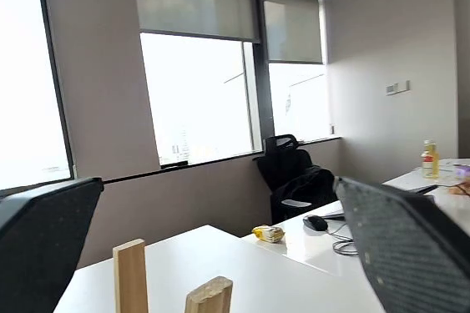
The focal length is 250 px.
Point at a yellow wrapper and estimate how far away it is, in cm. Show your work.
Location: (270, 234)
Edge pixels: (252, 231), (282, 236)
Size in pixels = √((282 - 252)² + (236 - 231)²) = 30 px
True size ≈ 10.2 cm
Distance = focal length · true size / size in pixels = 250 · 10.2 / 30 = 85.0 cm
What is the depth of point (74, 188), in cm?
7.8
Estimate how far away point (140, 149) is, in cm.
155.5
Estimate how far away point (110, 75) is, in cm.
146.6
